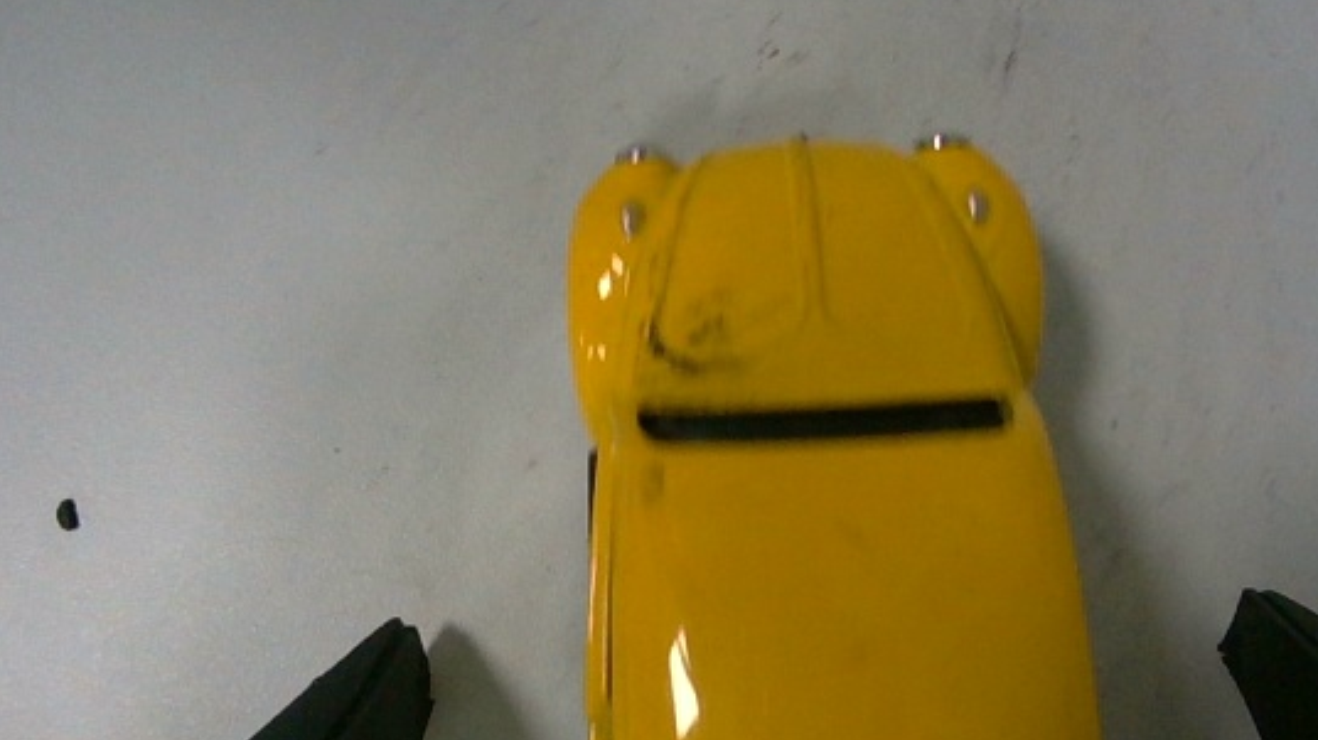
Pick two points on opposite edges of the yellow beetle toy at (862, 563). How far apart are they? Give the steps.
True size ≈ 4.1 cm
Opposite edges: (590, 566), (1075, 562)
Size in the image = √((1075 − 590)² + (566 − 562)²) = 485 px
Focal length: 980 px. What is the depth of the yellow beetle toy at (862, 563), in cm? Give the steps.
Distance = focal length × true size / size in the image = 980 × 4.1 / 485 = 8.3 cm
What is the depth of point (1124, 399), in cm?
11.5
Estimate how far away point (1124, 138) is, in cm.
12.5
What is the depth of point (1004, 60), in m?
0.128
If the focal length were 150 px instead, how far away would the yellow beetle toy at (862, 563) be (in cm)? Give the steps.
Distance = focal length × true size / size in the image = 150 × 4.1 / 485 = 1.3 cm
